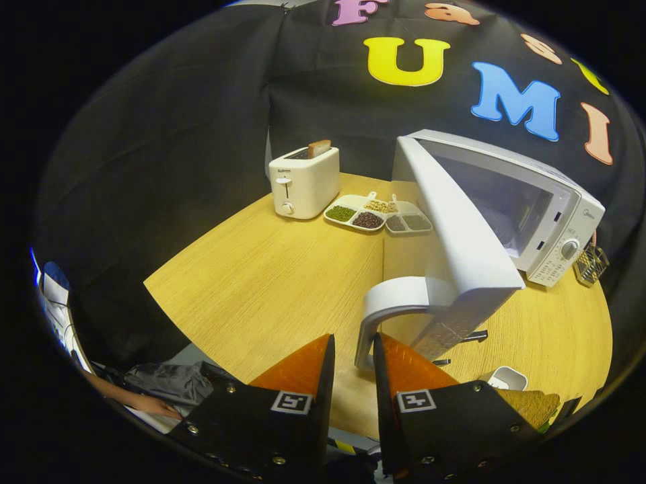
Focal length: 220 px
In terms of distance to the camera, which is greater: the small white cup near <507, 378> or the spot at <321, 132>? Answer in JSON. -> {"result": "spot at <321, 132>"}
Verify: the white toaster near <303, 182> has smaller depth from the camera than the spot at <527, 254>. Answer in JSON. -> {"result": false}
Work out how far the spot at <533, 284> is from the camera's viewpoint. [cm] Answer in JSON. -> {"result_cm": 29.1}
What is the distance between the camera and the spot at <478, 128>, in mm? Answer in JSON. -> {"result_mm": 509}
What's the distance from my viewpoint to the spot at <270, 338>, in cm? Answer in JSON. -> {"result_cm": 28.1}
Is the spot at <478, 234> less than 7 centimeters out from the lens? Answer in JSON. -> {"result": false}
